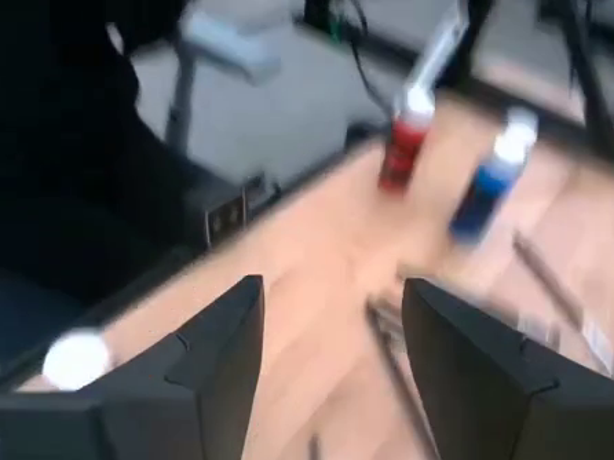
Q: Is the gripper's right side, from the camera's view, the side facing the small blue bottle at pixel (500, 170)?
A: Yes.
Q: Annotating this image, I draw a line starting at the small blue bottle at pixel (500, 170) and ending at the gripper. Does it head left or right?
A: Left.
Q: Suppose the image were accidentally flipped left-to-right. On which side of centre would the red bottle at pixel (415, 115) then be, right or left?
A: Left.
